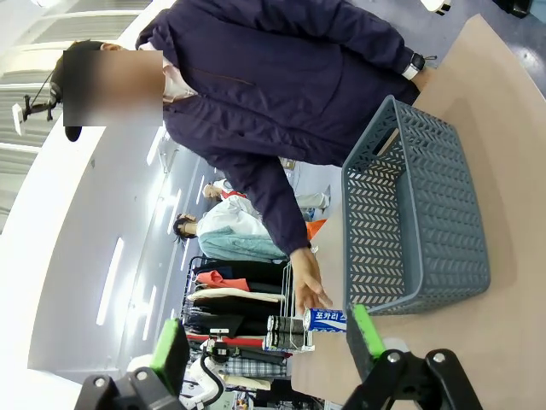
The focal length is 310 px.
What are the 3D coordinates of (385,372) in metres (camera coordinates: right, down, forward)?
(0.038, 0.051, 0.087)

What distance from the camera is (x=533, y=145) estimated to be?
1.041 feet

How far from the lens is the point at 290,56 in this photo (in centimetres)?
60.9

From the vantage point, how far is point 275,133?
2.391ft

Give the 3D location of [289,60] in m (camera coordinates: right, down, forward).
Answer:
(0.045, -0.331, 0.613)

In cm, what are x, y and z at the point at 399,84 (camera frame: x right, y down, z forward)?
(31.6, -31.4, 66.0)

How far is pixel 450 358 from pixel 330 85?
65.2 cm

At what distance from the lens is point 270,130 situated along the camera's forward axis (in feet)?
2.379

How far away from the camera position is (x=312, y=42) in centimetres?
60.6

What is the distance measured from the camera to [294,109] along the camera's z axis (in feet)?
2.243

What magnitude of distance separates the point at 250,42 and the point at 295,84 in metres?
0.138

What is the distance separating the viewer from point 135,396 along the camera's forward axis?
0.084 meters

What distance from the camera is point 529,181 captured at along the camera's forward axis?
327 millimetres

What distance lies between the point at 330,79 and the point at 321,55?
0.059m

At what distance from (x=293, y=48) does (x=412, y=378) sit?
658mm

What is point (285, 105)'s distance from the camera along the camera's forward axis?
0.680 meters
